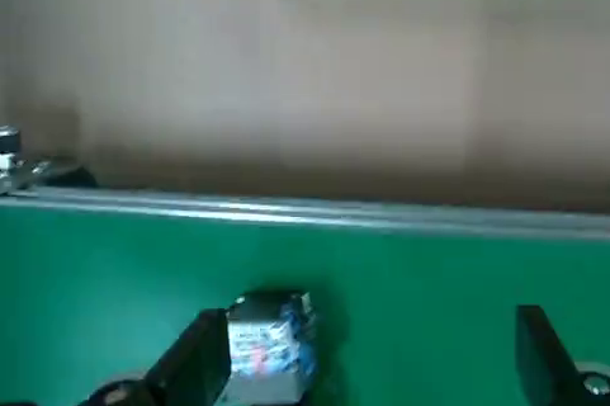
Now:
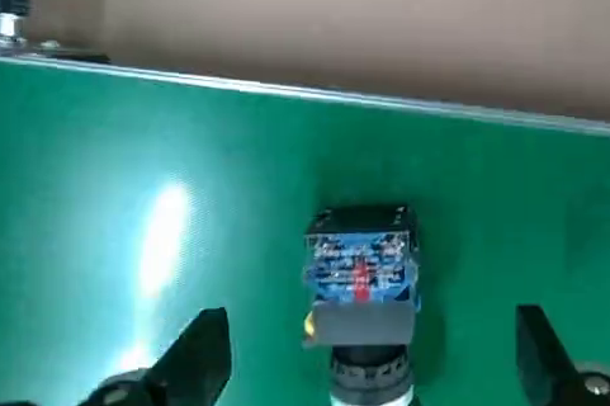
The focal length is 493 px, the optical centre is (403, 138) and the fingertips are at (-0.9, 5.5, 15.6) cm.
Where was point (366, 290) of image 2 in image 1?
[263, 365]
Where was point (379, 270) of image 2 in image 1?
[269, 351]
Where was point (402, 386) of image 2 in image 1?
out of view
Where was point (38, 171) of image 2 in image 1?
[30, 286]
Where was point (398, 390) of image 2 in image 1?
out of view
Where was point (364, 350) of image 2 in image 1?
out of view
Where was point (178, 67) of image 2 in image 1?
[142, 178]
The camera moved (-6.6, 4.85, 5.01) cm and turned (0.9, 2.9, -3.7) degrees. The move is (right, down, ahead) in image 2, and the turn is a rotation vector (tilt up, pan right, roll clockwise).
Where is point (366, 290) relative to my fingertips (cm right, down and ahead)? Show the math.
Same point in image 1: (263, 365)
Lens distortion: small
Without the rotation = (263, 365) rotated by (-0.9, -2.9, 3.7) degrees = (219, 368)
Parallax in x = 219 - 366 = -147 px
Pixels from centre = 219 - 403 = -184 px
Depth = (focal length * move right - pixels from centre * move ahead) / parallax = (493 * (-6.6) - (-184) * 5.01) / (-147) = (-3253.8 - (-921.84)) / (-147) = -2331.96 / (-147) = 15.9 cm
Right of the camera = (x - centre x) * depth / focal length = (366 - 403) * 15.9 / 493 = -1.2 cm
Down from the camera = (y - centre y) * depth / focal length = (290 - 138) * 15.9 / 493 = 4.9 cm
From the fingertips = (right, down, depth) - fingertips = (-1.2, 4.9, 15.9) - (-0.9, 5.5, 15.6) = (-0.3, -0.6, 0.3) cm
Between the fingers? yes
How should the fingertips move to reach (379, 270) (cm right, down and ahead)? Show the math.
Same point in image 1: (269, 351)
Lens distortion: small
Without the rotation = (269, 351) rotated by (-0.9, -2.9, 3.7) degrees = (227, 354)
Parallax in x = 227 - 379 = -152 px
Pixels from centre = 227 - 403 = -176 px
Depth = (focal length * move right - pixels from centre * move ahead) / parallax = (493 * (-6.6) - (-176) * 5.01) / (-152) = (-3253.8 - (-881.76)) / (-152) = -2372.04 / (-152) = 15.6 cm
Right of the camera = (x - centre x) * depth / focal length = (379 - 403) * 15.6 / 493 = -0.8 cm
Down from the camera = (y - centre y) * depth / focal length = (270 - 138) * 15.6 / 493 = 4.2 cm
From the fingertips = (right, down, depth) - fingertips = (-0.8, 4.2, 15.6) - (-0.9, 5.5, 15.6) = (0.1, -1.3, 0.0) cm
Between the fingers? maybe
